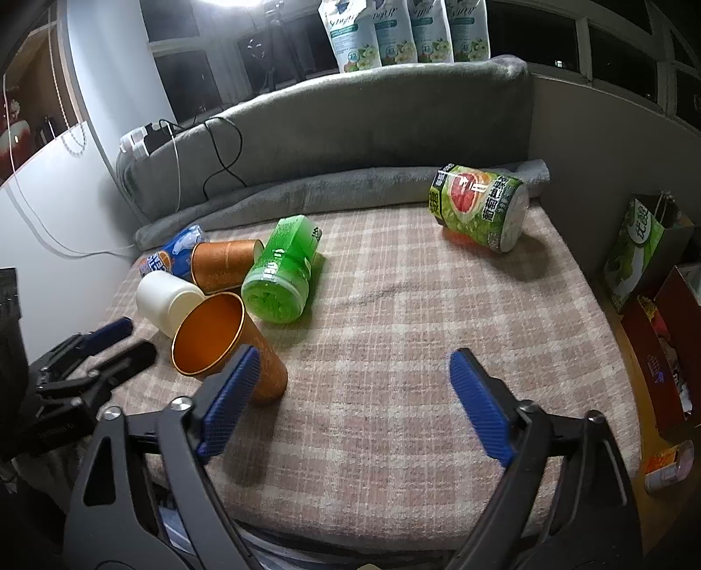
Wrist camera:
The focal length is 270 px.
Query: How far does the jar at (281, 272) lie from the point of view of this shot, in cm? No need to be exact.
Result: 24 centimetres
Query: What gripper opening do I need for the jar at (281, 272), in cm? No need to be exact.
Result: 6 centimetres
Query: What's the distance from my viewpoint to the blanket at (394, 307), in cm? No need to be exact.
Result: 26 centimetres
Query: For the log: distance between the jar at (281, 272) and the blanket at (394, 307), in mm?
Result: 114 millimetres
